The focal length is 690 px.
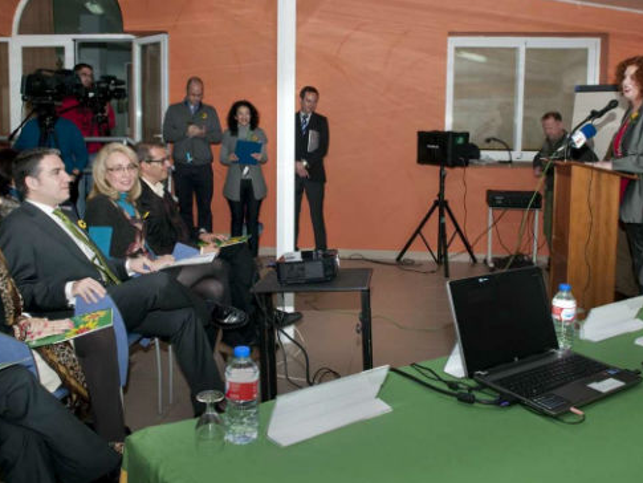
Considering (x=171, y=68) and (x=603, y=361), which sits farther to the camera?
(x=171, y=68)

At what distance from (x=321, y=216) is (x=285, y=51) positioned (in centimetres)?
263

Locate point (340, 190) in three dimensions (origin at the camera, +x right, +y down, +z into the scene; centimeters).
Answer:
(19, -53, 718)

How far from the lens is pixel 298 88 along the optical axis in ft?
23.0

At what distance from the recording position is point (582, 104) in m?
5.74

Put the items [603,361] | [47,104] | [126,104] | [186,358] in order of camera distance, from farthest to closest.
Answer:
[126,104], [47,104], [186,358], [603,361]

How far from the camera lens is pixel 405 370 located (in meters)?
1.78

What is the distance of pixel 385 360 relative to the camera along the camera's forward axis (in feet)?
12.4

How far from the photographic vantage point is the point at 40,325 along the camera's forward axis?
2298 mm

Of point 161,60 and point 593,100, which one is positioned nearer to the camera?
point 593,100

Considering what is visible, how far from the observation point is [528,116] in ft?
23.0

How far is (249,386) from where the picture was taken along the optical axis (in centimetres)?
149

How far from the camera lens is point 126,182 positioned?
3427 millimetres

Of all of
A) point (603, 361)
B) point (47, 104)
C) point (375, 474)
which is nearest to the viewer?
point (375, 474)

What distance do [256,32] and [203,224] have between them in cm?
205

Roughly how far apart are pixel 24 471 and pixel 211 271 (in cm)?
184

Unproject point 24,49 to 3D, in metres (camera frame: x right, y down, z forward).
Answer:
(-3.33, -2.15, 7.73)

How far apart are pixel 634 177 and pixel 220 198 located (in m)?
4.50

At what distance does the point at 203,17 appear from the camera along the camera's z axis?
7.09m

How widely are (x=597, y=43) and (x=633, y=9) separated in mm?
438

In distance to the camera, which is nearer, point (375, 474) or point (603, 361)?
point (375, 474)

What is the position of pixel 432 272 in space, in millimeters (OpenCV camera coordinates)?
(1025, 286, 6343)

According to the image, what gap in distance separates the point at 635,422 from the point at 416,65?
5770mm
